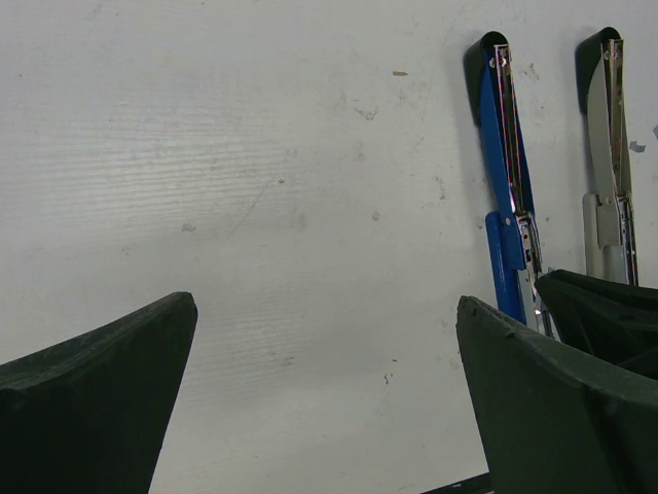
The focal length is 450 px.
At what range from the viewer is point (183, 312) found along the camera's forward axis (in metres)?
0.140

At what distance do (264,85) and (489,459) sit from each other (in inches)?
10.70

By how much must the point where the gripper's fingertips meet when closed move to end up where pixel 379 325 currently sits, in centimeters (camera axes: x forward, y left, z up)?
(20.1, -4.2, -4.3)

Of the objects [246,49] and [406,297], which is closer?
[246,49]

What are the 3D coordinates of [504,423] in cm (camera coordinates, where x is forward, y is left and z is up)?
(10.4, -4.2, -4.2)

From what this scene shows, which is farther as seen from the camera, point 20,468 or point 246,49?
point 246,49

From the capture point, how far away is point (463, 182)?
0.363 metres

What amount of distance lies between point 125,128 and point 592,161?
37.9cm

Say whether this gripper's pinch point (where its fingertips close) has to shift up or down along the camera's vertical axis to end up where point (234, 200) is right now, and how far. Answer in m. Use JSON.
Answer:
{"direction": "up", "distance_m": 0.051}

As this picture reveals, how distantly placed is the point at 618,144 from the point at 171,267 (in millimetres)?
379

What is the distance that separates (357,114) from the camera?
0.332m

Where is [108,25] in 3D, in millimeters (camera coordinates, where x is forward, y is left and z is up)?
(279, 137, 138)

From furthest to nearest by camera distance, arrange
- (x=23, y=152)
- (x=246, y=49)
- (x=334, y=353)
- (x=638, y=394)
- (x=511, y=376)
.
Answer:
(x=334, y=353) > (x=246, y=49) > (x=23, y=152) > (x=511, y=376) > (x=638, y=394)

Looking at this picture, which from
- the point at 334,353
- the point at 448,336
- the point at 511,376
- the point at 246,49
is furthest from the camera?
the point at 448,336

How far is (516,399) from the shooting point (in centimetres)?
9.6

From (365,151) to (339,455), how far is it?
0.237 metres

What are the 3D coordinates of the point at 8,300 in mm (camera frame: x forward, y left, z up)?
(274, 196, -33)

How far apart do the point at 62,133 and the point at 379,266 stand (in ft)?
0.760

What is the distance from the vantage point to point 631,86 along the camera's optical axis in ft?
1.345

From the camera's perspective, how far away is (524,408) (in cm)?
9.2

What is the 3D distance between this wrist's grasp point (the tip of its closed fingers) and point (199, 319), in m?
0.185

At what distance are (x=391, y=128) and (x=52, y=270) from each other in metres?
0.252

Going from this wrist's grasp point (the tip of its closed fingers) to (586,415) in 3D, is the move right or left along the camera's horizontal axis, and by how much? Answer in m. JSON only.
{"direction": "right", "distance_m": 0.042}

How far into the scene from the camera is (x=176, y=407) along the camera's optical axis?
1.013 feet

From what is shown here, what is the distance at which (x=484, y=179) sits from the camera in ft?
1.211

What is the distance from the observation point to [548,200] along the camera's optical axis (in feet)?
1.282

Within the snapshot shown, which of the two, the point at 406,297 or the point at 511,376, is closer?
the point at 511,376
